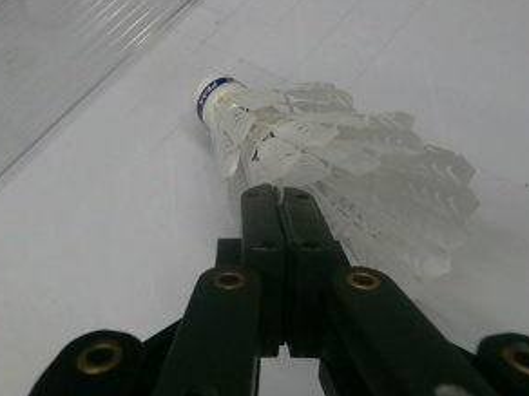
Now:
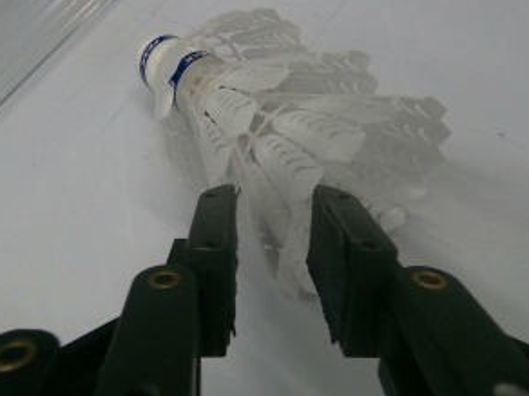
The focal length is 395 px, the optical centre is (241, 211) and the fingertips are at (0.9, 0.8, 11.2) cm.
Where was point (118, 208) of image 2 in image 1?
[166, 226]
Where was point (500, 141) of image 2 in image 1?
[526, 192]
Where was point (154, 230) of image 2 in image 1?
[198, 249]
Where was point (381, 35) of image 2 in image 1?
[418, 86]
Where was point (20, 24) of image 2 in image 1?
[81, 44]
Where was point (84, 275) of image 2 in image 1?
[133, 285]
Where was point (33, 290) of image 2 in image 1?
[87, 294]
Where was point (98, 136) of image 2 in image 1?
[149, 156]
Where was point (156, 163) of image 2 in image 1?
[203, 187]
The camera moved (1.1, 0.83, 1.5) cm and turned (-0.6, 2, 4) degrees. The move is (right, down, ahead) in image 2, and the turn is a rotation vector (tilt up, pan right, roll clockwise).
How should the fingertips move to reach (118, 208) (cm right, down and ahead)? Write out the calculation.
In image 1: (166, 226)
Lens distortion: small
Without the rotation = (166, 226) rotated by (0.6, -2, -4) degrees = (153, 228)
Shift in x = 153 - 118 = 35 px
Pixels from centre = 153 - 241 = -88 px
Depth = (focal length * move right - pixels from centre * move ahead) / shift = (395 * 1.1 - (-88) * 1.5) / 35 = (434.5 - (-132)) / 35 = 566.5 / 35 = 16.2 cm
Right of the camera = (x - centre x) * depth / focal length = (118 - 241) * 16.2 / 395 = -5.0 cm
Down from the camera = (y - centre y) * depth / focal length = (208 - 211) * 16.2 / 395 = -0.1 cm
Offset = (right, down, depth) - fingertips = (-5.0, -0.1, 16.2) - (0.9, 0.8, 11.2) = (-5.9, -0.9, 5.0) cm
Between the fingers? no
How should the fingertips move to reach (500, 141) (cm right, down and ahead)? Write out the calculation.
In image 1: (526, 192)
Lens distortion: small
Without the rotation = (526, 192) rotated by (0.6, -2, -4) degrees = (504, 169)
Shift in y = 169 - 141 = 28 px
Pixels from centre = 169 - 211 = -42 px
Depth = (focal length * move down - pixels from centre * move ahead) / shift = (395 * 0.83 - (-42) * 1.5) / 28 = (327.85 - (-63)) / 28 = 390.85 / 28 = 14.0 cm
Right of the camera = (x - centre x) * depth / focal length = (500 - 241) * 14.0 / 395 = 9.2 cm
Down from the camera = (y - centre y) * depth / focal length = (141 - 211) * 14.0 / 395 = -2.5 cm
Offset = (right, down, depth) - fingertips = (9.2, -2.5, 14.0) - (0.9, 0.8, 11.2) = (8.3, -3.3, 2.8) cm
Between the fingers? no
